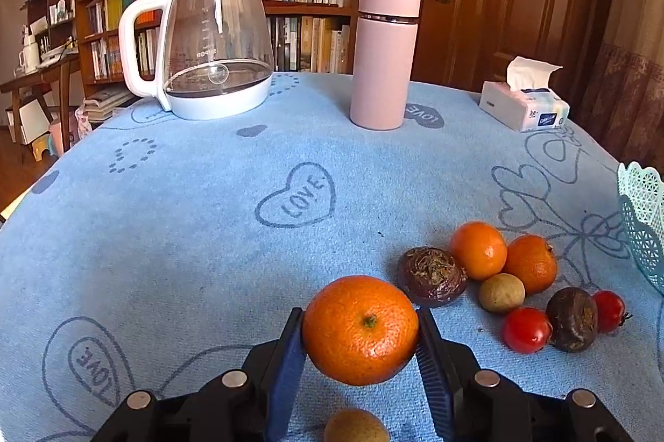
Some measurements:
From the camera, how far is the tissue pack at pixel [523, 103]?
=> About 394 millimetres
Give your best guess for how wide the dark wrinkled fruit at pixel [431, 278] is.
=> About 41 millimetres
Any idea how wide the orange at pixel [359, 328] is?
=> About 38 millimetres
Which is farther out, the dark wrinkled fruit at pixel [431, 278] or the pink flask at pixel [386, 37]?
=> The pink flask
